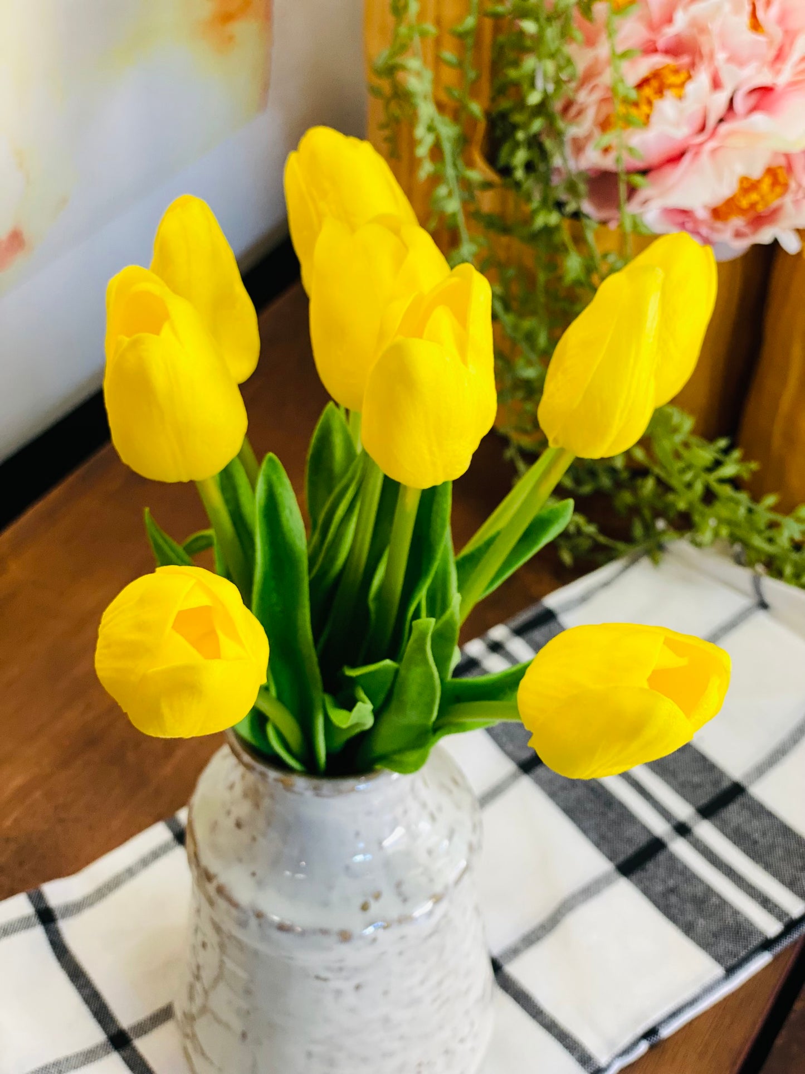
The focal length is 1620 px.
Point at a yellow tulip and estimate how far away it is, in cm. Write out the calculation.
Location: (435, 384)
Edges: (405, 484), (467, 265)
Span in the image = √((467 − 405)² + (484 − 265)²) = 228 px
Real span ≈ 5.7 cm
Distance from the camera = focal length × real span / span in the image = 1620 × 5.7 / 228 = 40.5 cm
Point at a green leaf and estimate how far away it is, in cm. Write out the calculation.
Location: (287, 603)
Edges: (267, 456), (319, 770)
Span in the image = √((319 − 267)² + (770 − 456)²) = 318 px
Real span ≈ 9.4 cm
Distance from the camera = focal length × real span / span in the image = 1620 × 9.4 / 318 = 47.9 cm
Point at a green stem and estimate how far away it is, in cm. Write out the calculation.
Location: (354, 563)
Edges: (335, 666), (376, 464)
Span in the image = √((376 − 335)² + (666 − 464)²) = 206 px
Real span ≈ 6.2 cm
Distance from the camera = focal length × real span / span in the image = 1620 × 6.2 / 206 = 48.8 cm
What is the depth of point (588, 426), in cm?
44.0
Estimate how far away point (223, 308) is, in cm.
46.8
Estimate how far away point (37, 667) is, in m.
0.719
